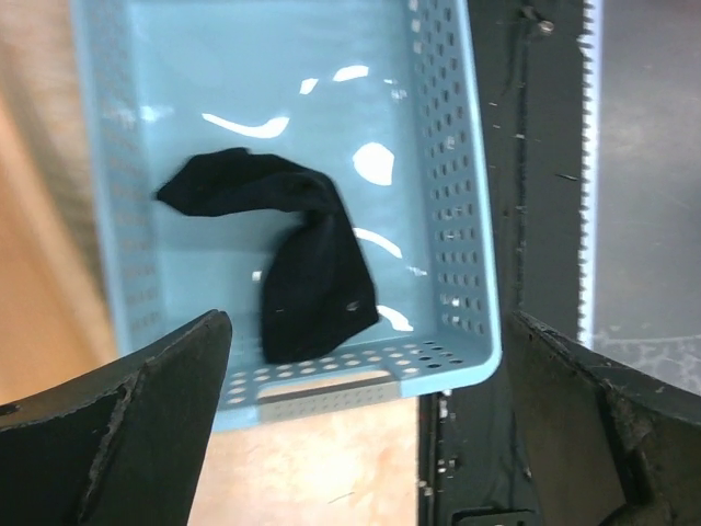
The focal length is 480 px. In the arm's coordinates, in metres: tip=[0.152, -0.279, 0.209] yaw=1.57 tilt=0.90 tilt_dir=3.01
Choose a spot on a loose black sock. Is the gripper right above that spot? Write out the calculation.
Loose black sock: pixel (301, 258)
Going straight down, the gripper lands at: (322, 296)
Offset right in the image ≈ -0.014 m
Offset up in the image ≈ 0.025 m
Image right, in the arm's axes = (cos(yaw), sin(yaw)) = (cos(1.57), sin(1.57)) = (0.001, 1.000)
Image up, in the arm's axes = (-sin(yaw), cos(yaw)) = (-1.000, 0.001)
Move = offset right × image right + offset up × image up = -0.014 × (0.001, 1.000) + 0.025 × (-1.000, 0.001) = (-0.025, -0.014) m
Target = tip + move = (0.152, -0.279) + (-0.025, -0.014) = (0.127, -0.293) m
Length of the move = √((-0.025)² + (-0.014)²) = 0.029 m
Lined up (within 0.02 m)? 0.029 ≥ 0.02, so no
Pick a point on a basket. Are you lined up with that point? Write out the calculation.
Basket: pixel (473, 219)
Going straight down, the gripper lands at: (322, 296)
Offset right in the image ≈ 0.088 m
Offset up in the image ≈ 0.048 m
Image right, in the arm's axes = (cos(yaw), sin(yaw)) = (cos(1.57), sin(1.57)) = (0.001, 1.000)
Image up, in the arm's axes = (-sin(yaw), cos(yaw)) = (-1.000, 0.001)
Move = offset right × image right + offset up × image up = 0.088 × (0.001, 1.000) + 0.048 × (-1.000, 0.001) = (-0.048, 0.088) m
Target = tip + move = (0.152, -0.279) + (-0.048, 0.088) = (0.104, -0.191) m
Length of the move = √((-0.048)² + 0.088²) = 0.100 m
Lined up (within 0.02 m)? 0.100 ≥ 0.02, so no
